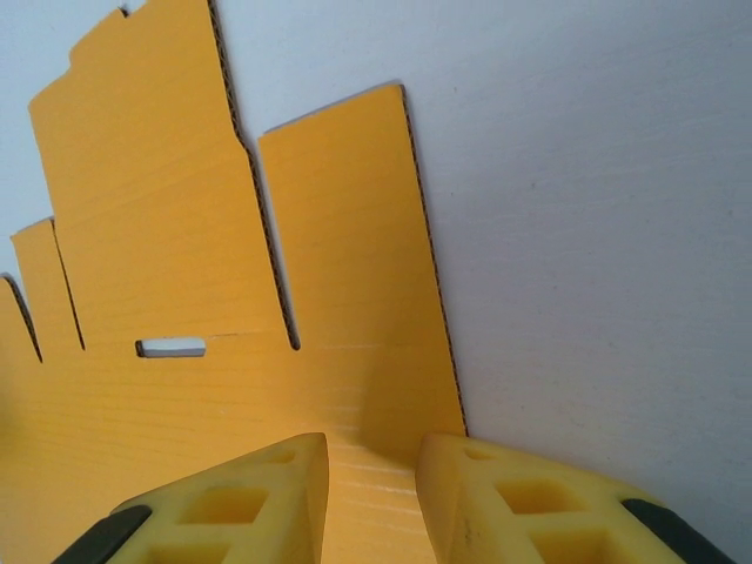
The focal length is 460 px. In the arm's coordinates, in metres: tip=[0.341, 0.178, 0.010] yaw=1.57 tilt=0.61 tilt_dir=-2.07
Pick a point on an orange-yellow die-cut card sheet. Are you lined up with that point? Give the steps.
Orange-yellow die-cut card sheet: pixel (153, 249)
Spot straight below the gripper: (383, 455)
Offset right in the image ≈ -0.071 m
Offset up in the image ≈ 0.038 m
Image right, in the arm's axes = (cos(yaw), sin(yaw)) = (cos(1.57), sin(1.57)) = (0.001, 1.000)
Image up, in the arm's axes = (-sin(yaw), cos(yaw)) = (-1.000, 0.001)
Move = offset right × image right + offset up × image up = -0.071 × (0.001, 1.000) + 0.038 × (-1.000, 0.001) = (-0.038, -0.071) m
Goal = tip + move = (0.341, 0.178) + (-0.038, -0.071) = (0.303, 0.107) m
Length of the move = √((-0.038)² + (-0.071)²) = 0.081 m
Lined up (within 0.02 m)? 0.081 ≥ 0.02, so no
